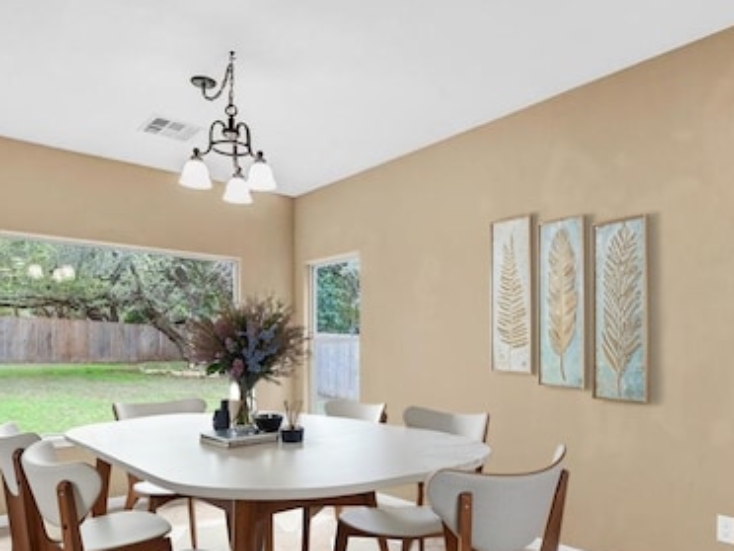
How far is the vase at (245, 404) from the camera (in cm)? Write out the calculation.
Endpoints: (241, 382), (243, 427)
True size ~ 16.6 cm
Size in the image = sqrt((243 - 241)**2 + (427 - 382)**2) = 45 px
Focal length ~ 600 px
Distance = focal length * true size / size in the image = 600 * 16.6 / 45 = 221.3 cm
